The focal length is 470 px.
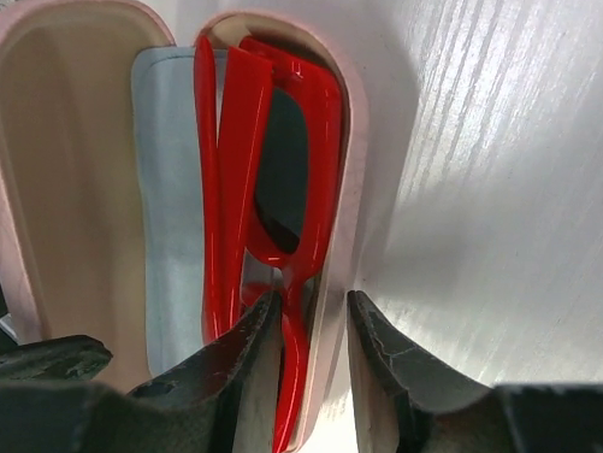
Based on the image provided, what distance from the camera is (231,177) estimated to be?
0.405ft

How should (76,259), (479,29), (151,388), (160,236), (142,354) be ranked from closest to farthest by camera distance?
(151,388) < (479,29) < (76,259) < (160,236) < (142,354)

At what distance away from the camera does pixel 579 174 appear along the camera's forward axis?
102mm

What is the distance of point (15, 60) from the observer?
96mm

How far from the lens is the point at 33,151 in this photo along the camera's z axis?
108 mm

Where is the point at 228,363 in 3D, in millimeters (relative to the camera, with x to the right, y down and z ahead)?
(-14, 26, 87)

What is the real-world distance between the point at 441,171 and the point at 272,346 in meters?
0.062

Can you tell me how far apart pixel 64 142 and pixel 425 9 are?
3.67 inches

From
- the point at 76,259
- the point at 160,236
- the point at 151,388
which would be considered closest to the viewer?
the point at 151,388

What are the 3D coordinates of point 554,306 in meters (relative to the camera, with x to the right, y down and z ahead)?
(0.064, 0.020, 0.116)

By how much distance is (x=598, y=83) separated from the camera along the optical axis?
9.4cm

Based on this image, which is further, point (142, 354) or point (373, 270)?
point (142, 354)

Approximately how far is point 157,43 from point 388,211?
78mm

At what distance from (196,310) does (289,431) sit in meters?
0.054

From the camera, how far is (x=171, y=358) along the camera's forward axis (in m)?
0.184

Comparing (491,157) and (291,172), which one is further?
(291,172)

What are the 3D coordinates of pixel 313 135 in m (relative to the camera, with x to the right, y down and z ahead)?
(0.003, -0.022, 0.114)

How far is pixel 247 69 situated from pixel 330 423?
5.57 inches

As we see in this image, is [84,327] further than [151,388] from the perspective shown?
Yes

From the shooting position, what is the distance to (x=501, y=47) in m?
0.103

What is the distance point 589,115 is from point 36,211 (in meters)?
0.127

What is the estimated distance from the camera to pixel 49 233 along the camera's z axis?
4.78 inches

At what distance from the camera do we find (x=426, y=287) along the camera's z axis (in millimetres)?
137
